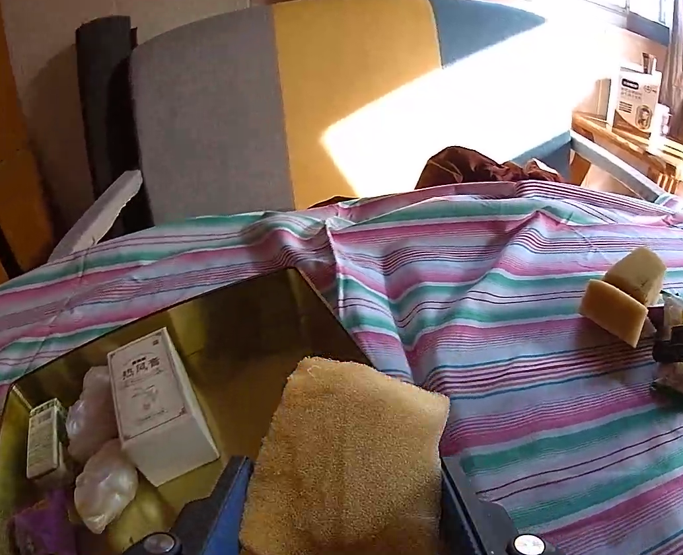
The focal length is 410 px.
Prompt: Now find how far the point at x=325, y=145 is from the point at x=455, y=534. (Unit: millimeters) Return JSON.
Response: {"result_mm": 951}

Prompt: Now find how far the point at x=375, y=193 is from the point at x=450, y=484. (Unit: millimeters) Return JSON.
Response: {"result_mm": 960}

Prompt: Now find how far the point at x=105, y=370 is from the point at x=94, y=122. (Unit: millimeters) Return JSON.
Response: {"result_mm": 965}

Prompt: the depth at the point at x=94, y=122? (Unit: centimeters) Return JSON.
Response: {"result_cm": 91.5}

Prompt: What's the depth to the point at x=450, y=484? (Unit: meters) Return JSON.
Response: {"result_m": 0.089}

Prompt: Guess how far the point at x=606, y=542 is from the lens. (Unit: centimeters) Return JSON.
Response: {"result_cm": 16.3}

